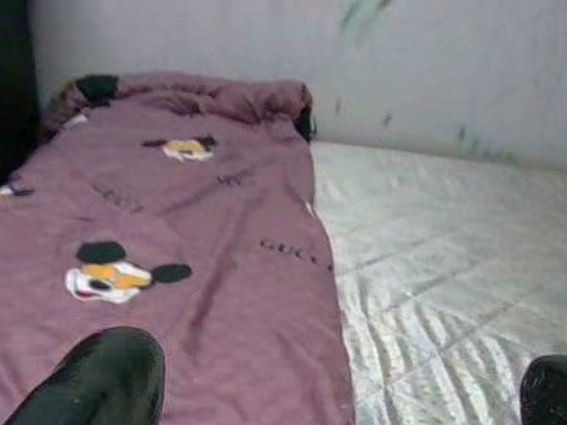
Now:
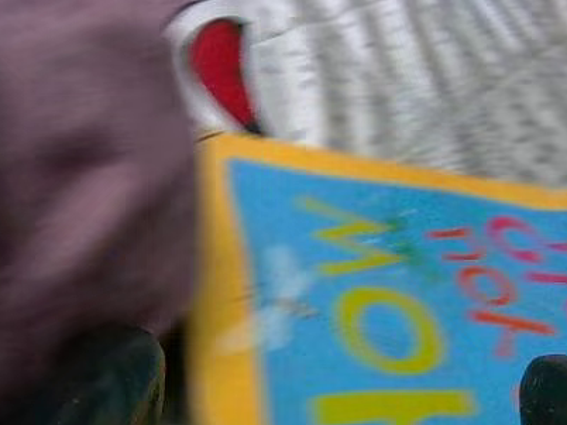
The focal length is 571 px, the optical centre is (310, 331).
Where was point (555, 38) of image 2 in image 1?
out of view
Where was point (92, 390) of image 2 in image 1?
on the gripper
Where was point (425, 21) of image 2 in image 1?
out of view
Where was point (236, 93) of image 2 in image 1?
out of view
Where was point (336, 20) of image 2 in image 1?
out of view
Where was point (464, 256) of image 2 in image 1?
out of view
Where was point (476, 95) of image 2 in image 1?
out of view
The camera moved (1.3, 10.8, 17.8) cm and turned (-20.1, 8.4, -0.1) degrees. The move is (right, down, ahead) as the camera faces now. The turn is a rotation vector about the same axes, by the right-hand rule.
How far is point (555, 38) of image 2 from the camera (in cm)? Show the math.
In image 1: out of view, so can't triangulate
Depth ≈ 33.8 cm
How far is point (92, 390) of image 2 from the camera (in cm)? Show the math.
In image 1: it moves with the camera, so can't triangulate
Depth ≈ 7.2 cm
